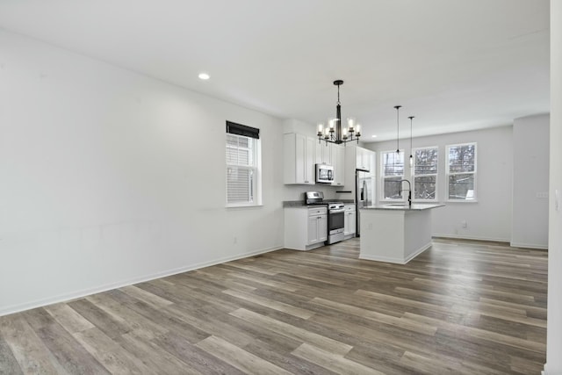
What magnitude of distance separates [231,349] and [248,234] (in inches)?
130

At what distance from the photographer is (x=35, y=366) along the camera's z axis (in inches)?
79.7

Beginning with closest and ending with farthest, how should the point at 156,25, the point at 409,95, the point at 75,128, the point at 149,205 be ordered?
the point at 156,25 → the point at 75,128 → the point at 149,205 → the point at 409,95

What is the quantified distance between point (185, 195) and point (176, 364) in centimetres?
277

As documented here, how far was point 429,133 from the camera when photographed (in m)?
7.79

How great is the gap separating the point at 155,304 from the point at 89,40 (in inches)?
111

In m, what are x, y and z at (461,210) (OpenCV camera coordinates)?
(4.56, 0.58, 7.59)

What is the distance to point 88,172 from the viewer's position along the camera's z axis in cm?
344

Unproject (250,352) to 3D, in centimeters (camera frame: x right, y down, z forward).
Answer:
(-22, 119, 217)

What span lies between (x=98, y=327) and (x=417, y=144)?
8.09m

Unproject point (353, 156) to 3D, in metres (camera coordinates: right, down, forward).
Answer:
(1.89, -0.80, 7.84)

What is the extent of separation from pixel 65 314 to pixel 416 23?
429cm

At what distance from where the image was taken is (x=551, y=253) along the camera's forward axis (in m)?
1.61

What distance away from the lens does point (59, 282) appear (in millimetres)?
3213

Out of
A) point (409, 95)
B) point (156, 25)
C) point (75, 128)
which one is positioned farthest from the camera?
point (409, 95)

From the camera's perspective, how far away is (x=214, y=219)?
488 centimetres

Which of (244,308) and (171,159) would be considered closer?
(244,308)

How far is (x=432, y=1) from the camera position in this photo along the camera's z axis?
8.05 feet

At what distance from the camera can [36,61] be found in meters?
3.10

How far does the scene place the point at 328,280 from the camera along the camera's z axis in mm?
3939

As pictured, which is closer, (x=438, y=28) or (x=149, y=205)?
(x=438, y=28)

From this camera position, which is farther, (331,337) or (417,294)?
(417,294)

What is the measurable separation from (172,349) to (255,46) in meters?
2.95
